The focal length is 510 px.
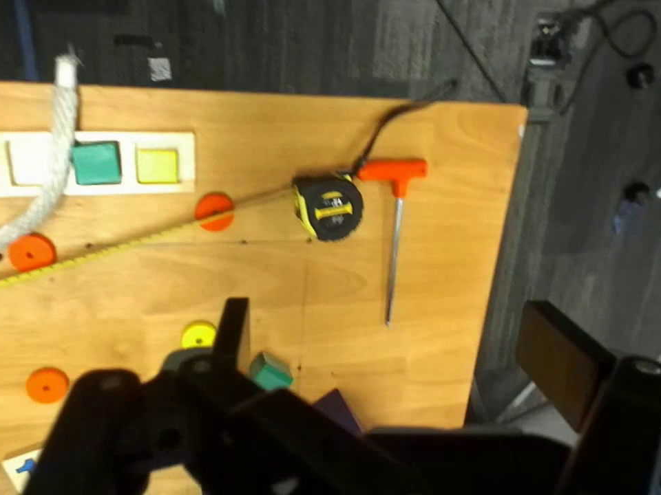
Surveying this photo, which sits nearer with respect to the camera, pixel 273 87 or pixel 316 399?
pixel 316 399

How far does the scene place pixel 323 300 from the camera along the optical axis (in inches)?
21.63

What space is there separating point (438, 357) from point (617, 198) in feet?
4.643

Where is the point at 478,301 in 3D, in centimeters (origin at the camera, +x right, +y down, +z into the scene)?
(17.3, 6.4, 61.1)

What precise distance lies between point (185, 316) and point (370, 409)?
0.258m

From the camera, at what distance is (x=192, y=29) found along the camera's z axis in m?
1.221

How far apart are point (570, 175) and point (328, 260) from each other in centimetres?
137.9

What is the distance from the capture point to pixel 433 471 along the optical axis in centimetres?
8.5

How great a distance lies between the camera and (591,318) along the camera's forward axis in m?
1.881

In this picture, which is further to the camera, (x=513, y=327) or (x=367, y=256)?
(x=513, y=327)

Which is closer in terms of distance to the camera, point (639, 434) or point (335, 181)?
point (639, 434)

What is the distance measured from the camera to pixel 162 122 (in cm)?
43.9

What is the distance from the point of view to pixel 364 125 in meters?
0.498

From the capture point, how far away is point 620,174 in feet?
5.635

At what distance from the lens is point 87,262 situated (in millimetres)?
459

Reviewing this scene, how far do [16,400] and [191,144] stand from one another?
30.8cm

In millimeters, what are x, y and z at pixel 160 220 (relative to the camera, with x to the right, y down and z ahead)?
(-160, -26, 467)

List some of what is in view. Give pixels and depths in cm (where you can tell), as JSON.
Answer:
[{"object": "wooden board", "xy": [129, 148], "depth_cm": 43.0}, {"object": "green square", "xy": [270, 370], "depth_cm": 52.9}, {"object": "tape measure", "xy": [330, 207], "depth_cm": 47.6}, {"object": "white rope", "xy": [2, 237]}, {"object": "worktop", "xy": [455, 274], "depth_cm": 58.9}, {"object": "yellow disc", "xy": [200, 335], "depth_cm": 50.7}]
